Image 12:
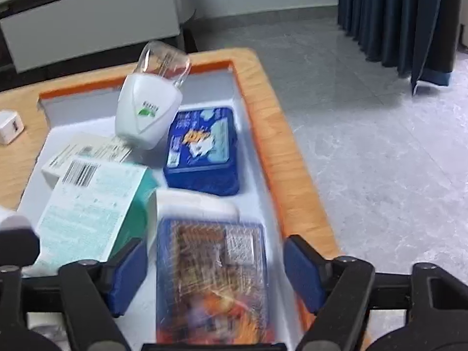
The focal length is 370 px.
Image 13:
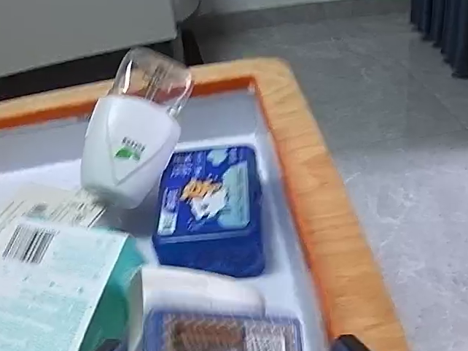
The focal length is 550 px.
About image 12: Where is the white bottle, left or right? Left.
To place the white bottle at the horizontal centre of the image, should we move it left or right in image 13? Right.
